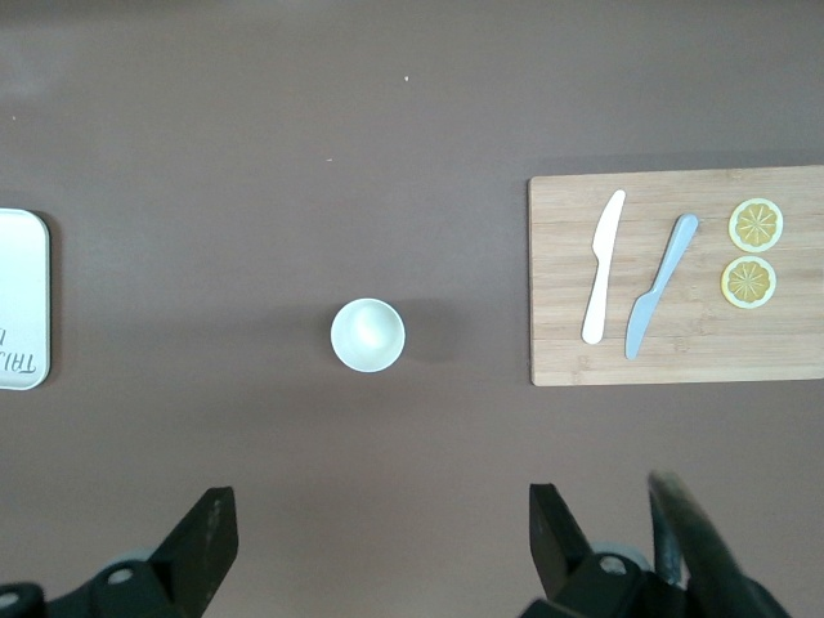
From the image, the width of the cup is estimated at 3 in.
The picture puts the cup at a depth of 23 in.
